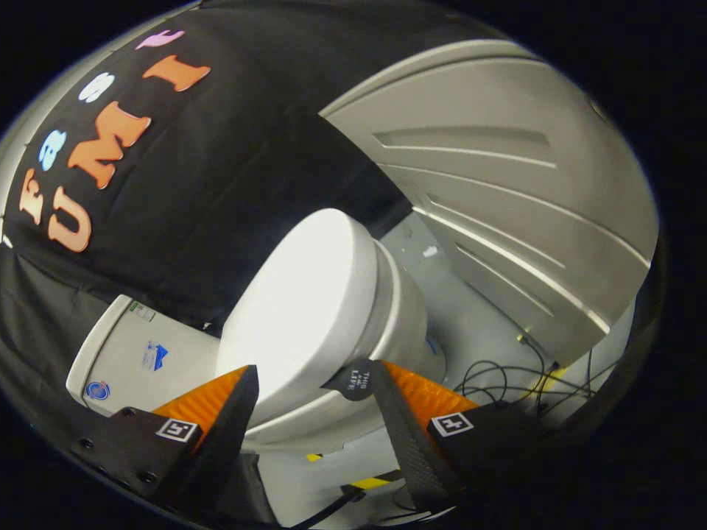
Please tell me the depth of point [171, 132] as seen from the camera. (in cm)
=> Close to 58.8 centimeters.
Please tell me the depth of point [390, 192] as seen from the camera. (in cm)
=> Close to 115.1 centimeters.
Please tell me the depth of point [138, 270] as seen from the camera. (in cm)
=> Close to 86.4 centimeters.
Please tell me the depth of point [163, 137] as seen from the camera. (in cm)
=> Close to 58.0 centimeters.
